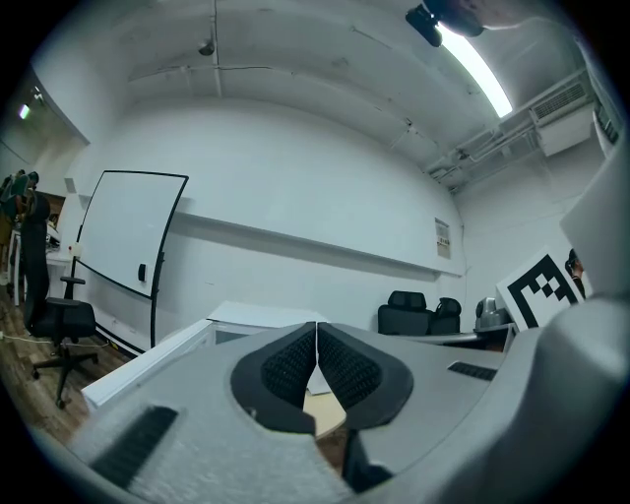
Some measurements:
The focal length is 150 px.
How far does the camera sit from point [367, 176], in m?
1.463 metres
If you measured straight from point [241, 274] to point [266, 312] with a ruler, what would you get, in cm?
66.3 centimetres
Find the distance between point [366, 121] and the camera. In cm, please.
140.8 centimetres
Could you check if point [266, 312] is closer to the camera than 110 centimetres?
Yes
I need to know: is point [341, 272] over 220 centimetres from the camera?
No
